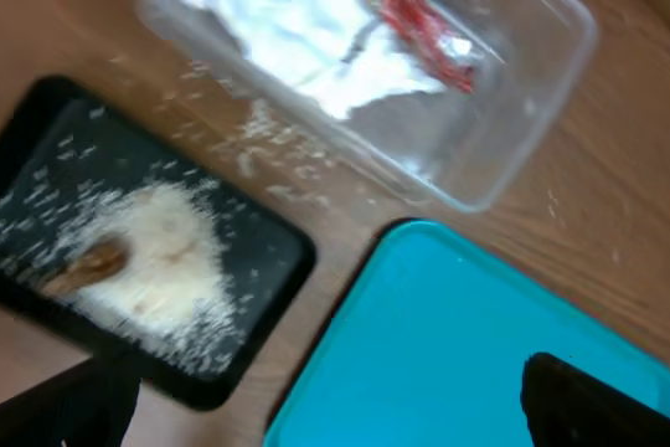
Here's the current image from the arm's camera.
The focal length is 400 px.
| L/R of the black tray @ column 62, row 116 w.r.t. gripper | left |
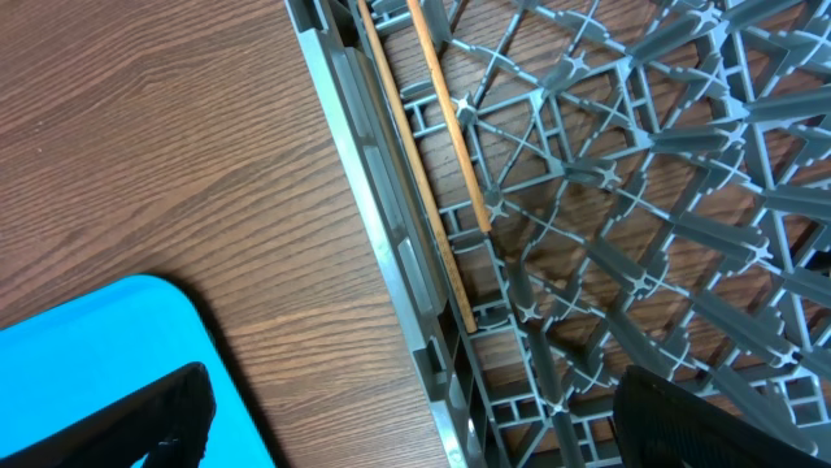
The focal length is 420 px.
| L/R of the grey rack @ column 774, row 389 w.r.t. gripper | right |
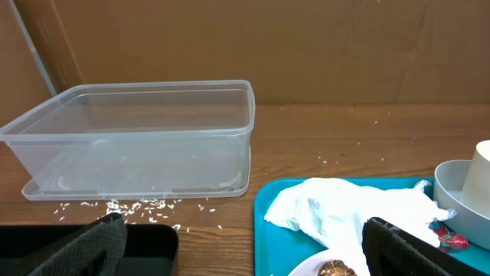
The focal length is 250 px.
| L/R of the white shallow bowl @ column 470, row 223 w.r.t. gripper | right |
